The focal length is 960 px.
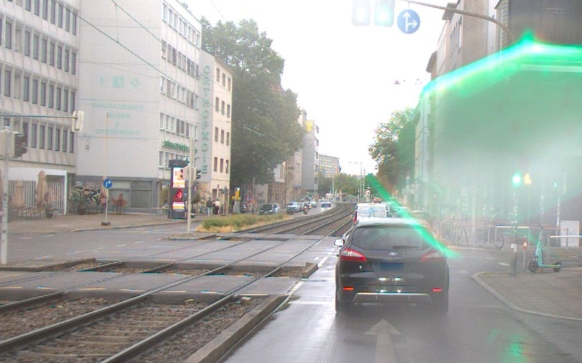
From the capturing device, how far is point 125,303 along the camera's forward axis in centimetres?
1648

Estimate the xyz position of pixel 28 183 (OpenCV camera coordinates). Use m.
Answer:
(-19.37, 0.23, 74.79)

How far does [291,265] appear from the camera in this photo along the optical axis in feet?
91.0

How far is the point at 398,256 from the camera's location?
1408cm

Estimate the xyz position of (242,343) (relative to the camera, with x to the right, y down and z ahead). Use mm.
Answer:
(-577, 1841, 11588)

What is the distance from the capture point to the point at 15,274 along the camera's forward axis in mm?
22928

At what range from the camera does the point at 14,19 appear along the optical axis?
74010 millimetres

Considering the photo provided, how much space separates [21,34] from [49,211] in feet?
48.5

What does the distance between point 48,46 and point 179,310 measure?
6849 cm

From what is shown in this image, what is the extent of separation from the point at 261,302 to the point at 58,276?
6782 millimetres

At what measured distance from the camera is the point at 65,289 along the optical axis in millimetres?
18758

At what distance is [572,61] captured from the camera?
40.2m

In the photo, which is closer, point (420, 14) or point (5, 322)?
point (5, 322)

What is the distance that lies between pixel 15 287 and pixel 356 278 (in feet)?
25.4

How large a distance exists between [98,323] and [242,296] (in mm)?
4247

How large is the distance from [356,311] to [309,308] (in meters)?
0.87

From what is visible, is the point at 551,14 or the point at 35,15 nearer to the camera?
the point at 551,14

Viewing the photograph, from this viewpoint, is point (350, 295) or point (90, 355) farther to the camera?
point (350, 295)

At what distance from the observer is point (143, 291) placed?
60.7 ft

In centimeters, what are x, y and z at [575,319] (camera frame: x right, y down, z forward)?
(433, 201, 1429)

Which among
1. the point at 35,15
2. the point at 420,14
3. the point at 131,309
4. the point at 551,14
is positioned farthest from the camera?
the point at 35,15

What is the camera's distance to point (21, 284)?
1959 cm

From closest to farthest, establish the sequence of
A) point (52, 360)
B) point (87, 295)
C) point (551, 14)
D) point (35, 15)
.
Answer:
point (52, 360) < point (87, 295) < point (551, 14) < point (35, 15)
